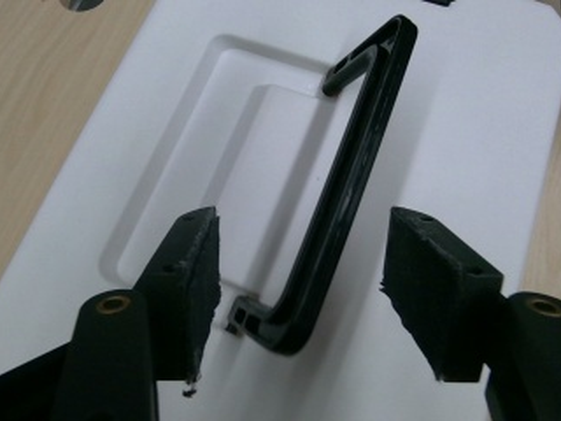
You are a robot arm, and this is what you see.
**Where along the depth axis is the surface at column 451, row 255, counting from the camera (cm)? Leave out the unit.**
7.7

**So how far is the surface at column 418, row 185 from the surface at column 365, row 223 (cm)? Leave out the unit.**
2.9

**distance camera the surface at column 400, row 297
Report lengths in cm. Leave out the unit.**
9.6

